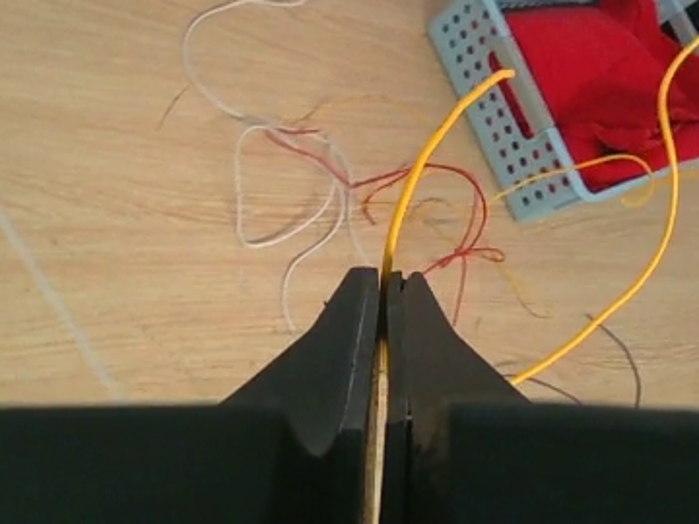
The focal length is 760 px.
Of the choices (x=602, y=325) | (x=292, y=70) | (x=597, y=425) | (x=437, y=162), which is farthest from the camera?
(x=602, y=325)

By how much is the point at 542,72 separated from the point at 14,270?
0.44 meters

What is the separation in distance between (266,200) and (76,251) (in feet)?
0.43

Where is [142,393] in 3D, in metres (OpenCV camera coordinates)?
(-0.114, 0.072, 0.431)

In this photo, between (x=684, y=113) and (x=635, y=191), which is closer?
(x=684, y=113)

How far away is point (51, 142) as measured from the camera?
0.45 meters

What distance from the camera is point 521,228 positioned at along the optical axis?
2.096 feet

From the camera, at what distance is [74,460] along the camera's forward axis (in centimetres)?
3.4

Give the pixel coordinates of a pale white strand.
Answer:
(239, 191)

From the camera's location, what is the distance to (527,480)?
0.107ft

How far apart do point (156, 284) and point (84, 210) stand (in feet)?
0.19

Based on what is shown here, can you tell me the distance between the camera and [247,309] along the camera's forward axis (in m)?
0.48

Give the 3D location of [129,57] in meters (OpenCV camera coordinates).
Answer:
(-0.142, -0.133, 0.488)

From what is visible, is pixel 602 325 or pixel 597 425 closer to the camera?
pixel 597 425

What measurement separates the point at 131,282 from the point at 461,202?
0.28m

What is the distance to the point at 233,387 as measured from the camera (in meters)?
0.46

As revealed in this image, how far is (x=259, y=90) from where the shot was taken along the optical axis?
1.758ft

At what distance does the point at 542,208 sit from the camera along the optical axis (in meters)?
0.61
